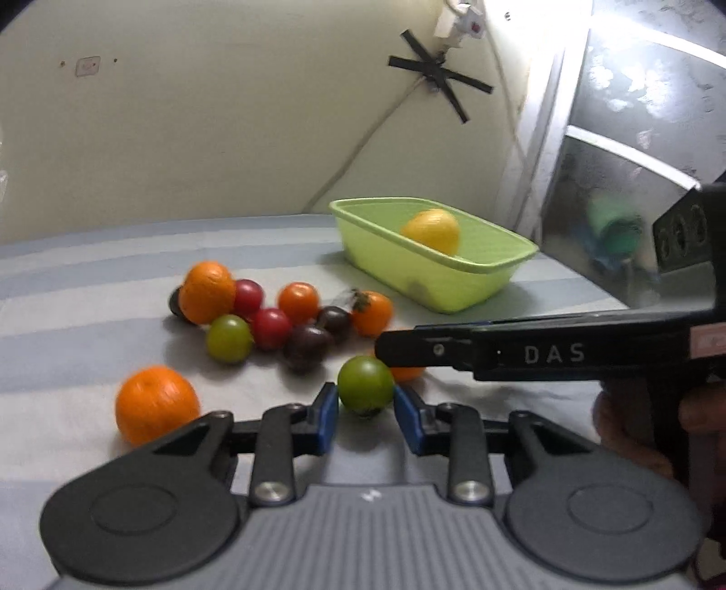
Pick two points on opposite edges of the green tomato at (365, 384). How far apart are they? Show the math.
Physical size ≈ 2.6 cm
Edges: (359, 355), (371, 411)
Size in the image = √((371 − 359)² + (411 − 355)²) = 57 px
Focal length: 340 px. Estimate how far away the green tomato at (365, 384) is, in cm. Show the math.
Depth = focal length × physical size ÷ size in the image = 340 × 2.6 ÷ 57 = 15.5 cm
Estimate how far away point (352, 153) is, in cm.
45.9
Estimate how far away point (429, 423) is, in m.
0.110
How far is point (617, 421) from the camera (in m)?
0.115
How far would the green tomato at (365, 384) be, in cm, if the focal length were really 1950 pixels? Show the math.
Depth = focal length × physical size ÷ size in the image = 1950 × 2.6 ÷ 57 = 88.9 cm
